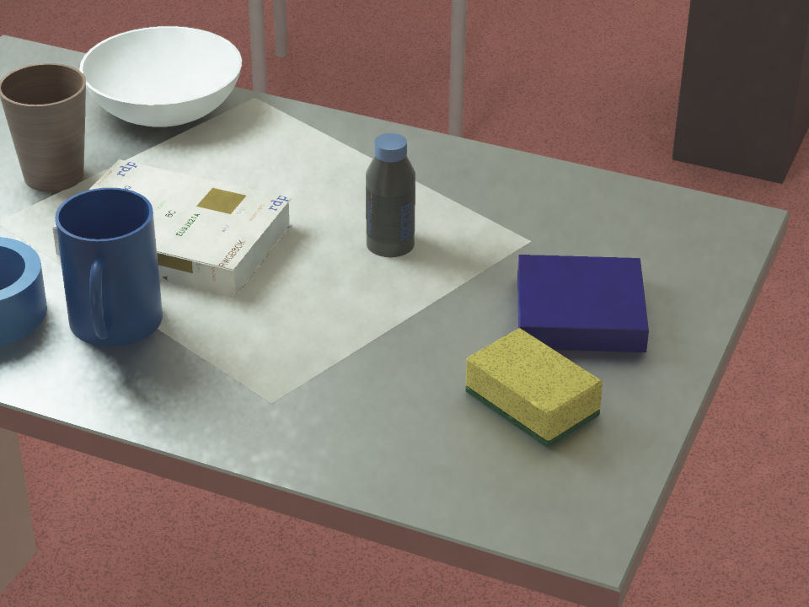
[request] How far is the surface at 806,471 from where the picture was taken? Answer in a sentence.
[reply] The surface at 806,471 sits about 2.72 m away.
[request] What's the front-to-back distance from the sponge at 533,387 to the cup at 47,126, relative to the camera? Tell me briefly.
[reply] 0.24 m.
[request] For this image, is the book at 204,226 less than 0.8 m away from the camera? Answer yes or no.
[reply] No
